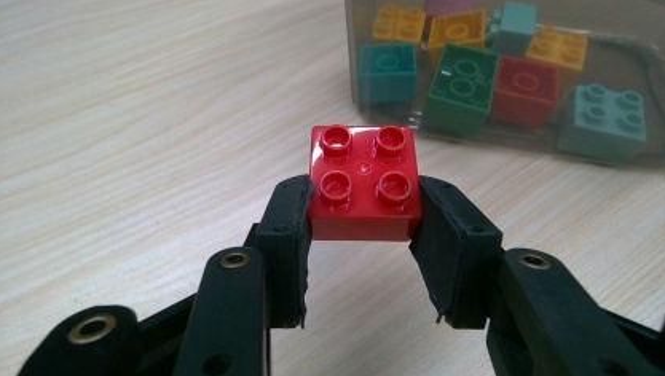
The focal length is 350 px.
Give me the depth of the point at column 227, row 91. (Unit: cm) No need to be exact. About 23cm from the camera.
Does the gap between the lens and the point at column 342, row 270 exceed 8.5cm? Yep.
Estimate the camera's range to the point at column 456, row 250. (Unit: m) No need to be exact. Somewhere near 0.07m.
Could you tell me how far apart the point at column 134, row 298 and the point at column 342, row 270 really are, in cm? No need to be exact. About 9cm apart.
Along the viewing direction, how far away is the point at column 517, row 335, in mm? I'd estimate 67mm.
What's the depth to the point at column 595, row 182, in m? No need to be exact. Its depth is about 0.18m.
